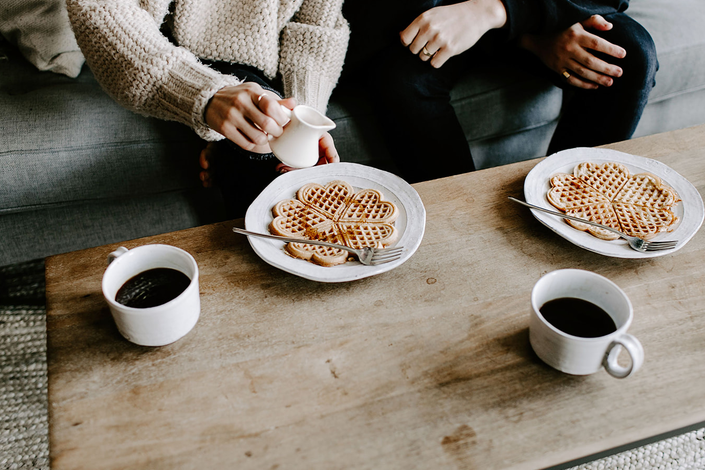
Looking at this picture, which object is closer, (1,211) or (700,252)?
(700,252)

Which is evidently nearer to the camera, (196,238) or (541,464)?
(541,464)

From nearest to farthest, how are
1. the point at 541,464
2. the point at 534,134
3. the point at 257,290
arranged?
the point at 541,464, the point at 257,290, the point at 534,134

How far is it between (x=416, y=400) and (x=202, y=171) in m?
0.88

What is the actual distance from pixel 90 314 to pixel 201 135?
423 mm

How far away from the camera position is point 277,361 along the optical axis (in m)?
0.71

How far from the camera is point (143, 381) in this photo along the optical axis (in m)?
0.69

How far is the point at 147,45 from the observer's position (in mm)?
1007

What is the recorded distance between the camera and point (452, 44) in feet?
4.14

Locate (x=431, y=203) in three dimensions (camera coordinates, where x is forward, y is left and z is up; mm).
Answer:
(946, -140, 57)

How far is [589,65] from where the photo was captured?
1290 mm

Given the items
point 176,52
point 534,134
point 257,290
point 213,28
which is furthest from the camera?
point 534,134

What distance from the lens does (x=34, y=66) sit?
143 centimetres

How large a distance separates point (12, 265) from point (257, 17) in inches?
39.9

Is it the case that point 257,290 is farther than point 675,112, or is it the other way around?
point 675,112

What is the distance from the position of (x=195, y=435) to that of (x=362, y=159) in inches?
37.1

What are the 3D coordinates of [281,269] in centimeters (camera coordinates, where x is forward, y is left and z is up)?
(82, 11, -5)

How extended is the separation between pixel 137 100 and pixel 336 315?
624mm

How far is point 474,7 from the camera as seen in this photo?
1.26 m

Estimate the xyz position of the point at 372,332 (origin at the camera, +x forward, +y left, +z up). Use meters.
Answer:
(0.74, -0.03, -0.13)

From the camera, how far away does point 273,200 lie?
0.93 meters

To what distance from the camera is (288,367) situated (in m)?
0.70

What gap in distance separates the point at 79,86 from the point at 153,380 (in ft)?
3.23
